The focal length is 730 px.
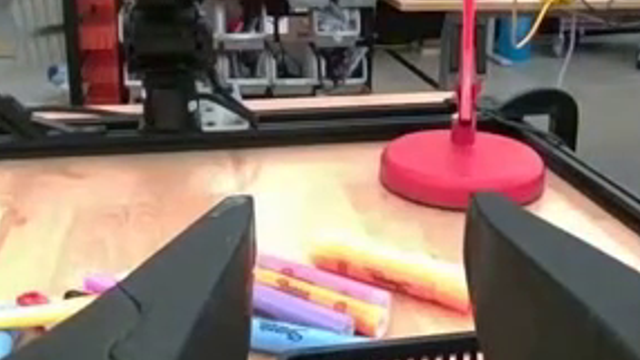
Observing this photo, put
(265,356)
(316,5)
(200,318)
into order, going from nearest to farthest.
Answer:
1. (200,318)
2. (265,356)
3. (316,5)

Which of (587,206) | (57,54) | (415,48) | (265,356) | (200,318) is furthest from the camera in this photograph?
(415,48)

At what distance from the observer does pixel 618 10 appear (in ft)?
7.859

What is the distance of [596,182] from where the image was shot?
640mm

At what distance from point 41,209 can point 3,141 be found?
0.477ft

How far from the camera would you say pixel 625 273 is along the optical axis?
0.262ft

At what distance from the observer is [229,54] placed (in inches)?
91.11

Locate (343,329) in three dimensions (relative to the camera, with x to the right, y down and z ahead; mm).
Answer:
(13, 86, 432)

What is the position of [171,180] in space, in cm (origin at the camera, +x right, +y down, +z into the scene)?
(-14.0, -0.1, 67.4)

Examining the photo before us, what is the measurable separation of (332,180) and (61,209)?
9.56 inches

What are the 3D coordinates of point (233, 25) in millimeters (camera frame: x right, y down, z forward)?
(-284, -506, 2318)

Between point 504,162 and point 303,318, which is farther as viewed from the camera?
point 504,162

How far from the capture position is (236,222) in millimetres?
93

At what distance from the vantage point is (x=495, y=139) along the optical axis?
0.715 m

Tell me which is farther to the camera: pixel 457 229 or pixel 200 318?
pixel 457 229

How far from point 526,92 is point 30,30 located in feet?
7.524

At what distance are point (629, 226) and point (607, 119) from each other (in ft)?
9.968

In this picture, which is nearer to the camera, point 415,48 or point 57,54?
point 57,54

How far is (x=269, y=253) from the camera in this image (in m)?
0.514

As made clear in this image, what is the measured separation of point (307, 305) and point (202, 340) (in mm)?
378

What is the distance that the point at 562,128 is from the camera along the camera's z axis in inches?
32.13

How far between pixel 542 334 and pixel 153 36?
2.165 ft

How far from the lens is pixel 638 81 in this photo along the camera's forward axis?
4044mm
